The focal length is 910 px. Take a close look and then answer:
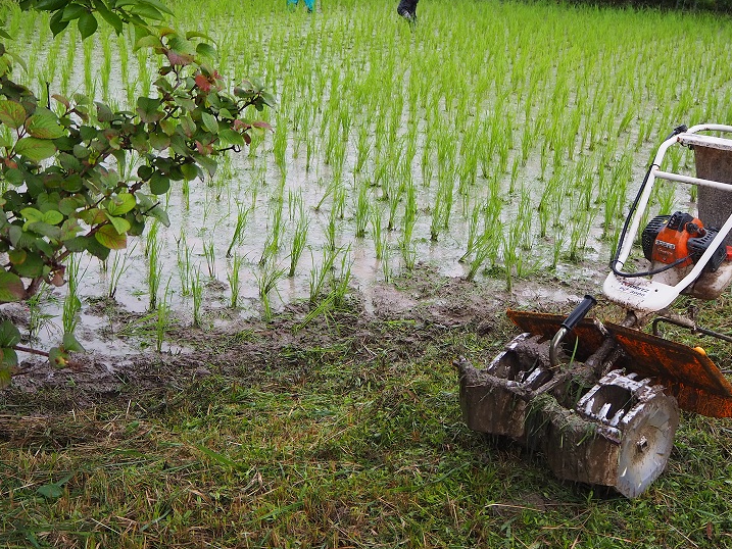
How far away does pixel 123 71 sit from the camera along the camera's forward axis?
22.3 ft

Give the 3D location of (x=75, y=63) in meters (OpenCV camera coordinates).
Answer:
(-2.39, -1.73, 7.30)

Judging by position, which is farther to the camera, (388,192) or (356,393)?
(388,192)

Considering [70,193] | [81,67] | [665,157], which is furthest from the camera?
[81,67]

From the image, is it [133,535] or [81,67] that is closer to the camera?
[133,535]

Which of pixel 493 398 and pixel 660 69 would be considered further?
pixel 660 69

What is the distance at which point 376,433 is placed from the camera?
8.59ft

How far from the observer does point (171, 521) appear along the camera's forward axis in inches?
84.1

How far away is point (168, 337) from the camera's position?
3.21m

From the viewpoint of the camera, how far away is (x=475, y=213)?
4412mm

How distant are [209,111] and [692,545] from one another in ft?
5.08

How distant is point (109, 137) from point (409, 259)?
93.5 inches

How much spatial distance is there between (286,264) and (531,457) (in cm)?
176

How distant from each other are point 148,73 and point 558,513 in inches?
192

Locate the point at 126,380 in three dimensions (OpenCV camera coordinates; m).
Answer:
(-0.76, 0.33, 2.89)

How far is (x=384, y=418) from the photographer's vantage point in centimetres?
268

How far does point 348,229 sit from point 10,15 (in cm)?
611

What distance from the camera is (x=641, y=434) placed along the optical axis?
2.37 meters

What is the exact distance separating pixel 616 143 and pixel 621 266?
3985mm

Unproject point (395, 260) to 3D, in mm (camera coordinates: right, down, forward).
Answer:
(132, -64, 4095)

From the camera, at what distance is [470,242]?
420 cm

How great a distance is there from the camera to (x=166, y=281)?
12.0 feet

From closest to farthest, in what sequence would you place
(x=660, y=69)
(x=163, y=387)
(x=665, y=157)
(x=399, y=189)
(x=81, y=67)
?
(x=163, y=387) < (x=399, y=189) < (x=665, y=157) < (x=81, y=67) < (x=660, y=69)
